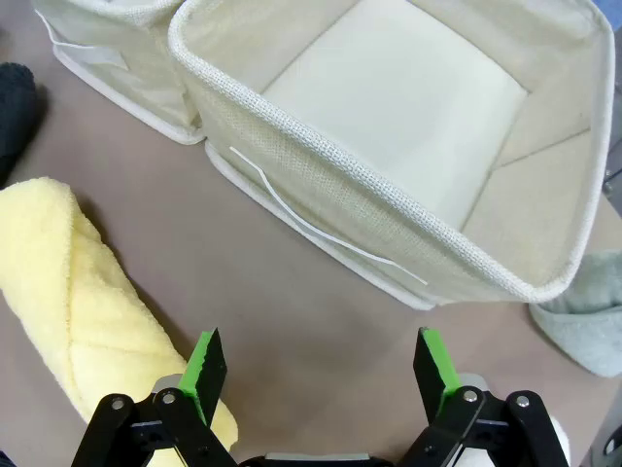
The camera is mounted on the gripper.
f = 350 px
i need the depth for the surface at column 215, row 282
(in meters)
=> Approximately 0.246 m
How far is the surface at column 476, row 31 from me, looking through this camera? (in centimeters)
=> Approximately 29.2 cm
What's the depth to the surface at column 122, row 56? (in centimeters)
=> Approximately 17.3 cm
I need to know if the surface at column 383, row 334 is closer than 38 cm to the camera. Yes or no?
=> Yes
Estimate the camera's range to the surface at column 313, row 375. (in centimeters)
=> Approximately 24.5 cm
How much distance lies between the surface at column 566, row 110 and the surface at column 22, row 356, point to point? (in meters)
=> Approximately 0.481 m
